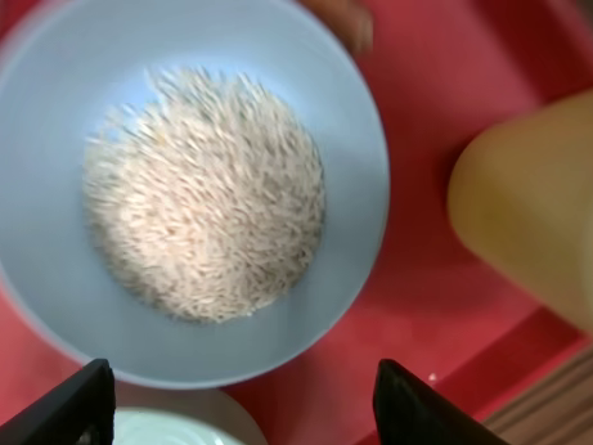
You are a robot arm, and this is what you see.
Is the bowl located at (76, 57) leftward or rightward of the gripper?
Left.
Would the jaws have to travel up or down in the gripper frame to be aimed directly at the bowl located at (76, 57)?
Up.
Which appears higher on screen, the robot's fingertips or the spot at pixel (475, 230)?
The spot at pixel (475, 230).
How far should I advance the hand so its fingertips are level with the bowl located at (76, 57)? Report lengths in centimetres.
6.2 cm.
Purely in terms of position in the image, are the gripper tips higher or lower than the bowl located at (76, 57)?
Lower.
